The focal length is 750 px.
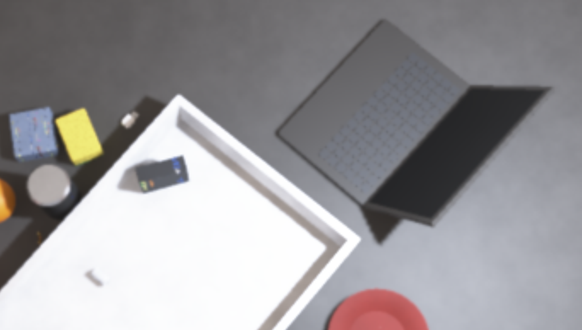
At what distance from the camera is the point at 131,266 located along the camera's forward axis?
1.295m

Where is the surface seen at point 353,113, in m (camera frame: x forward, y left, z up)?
(1.405, -0.108, 0.091)

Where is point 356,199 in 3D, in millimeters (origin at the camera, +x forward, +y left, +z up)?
(1356, -113, -63)

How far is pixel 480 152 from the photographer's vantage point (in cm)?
126.0

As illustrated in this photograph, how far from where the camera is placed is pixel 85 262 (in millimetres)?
1289

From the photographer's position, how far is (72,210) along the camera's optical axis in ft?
4.218

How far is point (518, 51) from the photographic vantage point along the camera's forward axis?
1479 millimetres

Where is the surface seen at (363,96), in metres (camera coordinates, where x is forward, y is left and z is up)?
(1.416, -0.127, 0.122)

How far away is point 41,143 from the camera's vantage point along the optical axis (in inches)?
52.07

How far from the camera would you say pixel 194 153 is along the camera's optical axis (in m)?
1.367

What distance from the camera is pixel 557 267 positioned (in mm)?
1359

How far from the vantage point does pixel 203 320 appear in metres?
1.276
